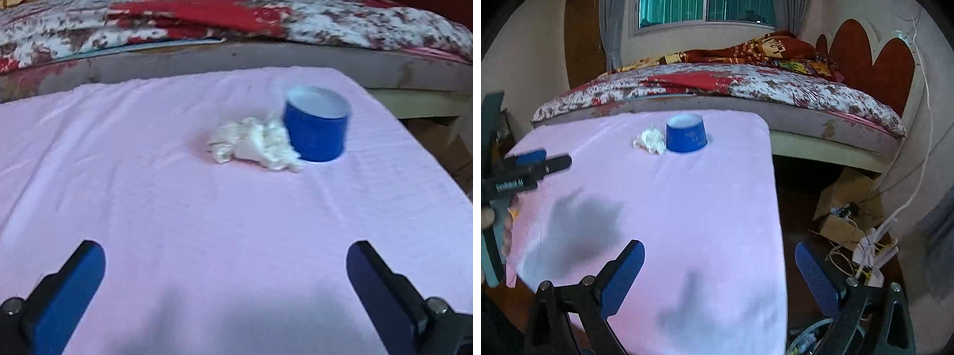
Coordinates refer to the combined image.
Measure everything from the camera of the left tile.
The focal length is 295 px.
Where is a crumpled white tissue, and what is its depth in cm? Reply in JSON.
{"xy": [254, 146], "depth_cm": 27.0}
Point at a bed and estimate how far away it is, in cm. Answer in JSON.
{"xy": [184, 25], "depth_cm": 46.6}
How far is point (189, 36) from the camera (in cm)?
47.4
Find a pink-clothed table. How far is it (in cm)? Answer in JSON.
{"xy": [184, 241], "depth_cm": 22.0}
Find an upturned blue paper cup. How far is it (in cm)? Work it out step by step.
Location: (317, 131)
Opposite edges: (281, 119), (347, 130)
Size in pixels = sqrt((347 - 281)^2 + (130 - 119)^2) = 67 px
Actual size ≈ 6.8 cm
Depth = focal length * actual size / size in pixels = 295 * 6.8 / 67 = 29.9 cm
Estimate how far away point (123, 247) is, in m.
0.212
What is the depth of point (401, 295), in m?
0.072
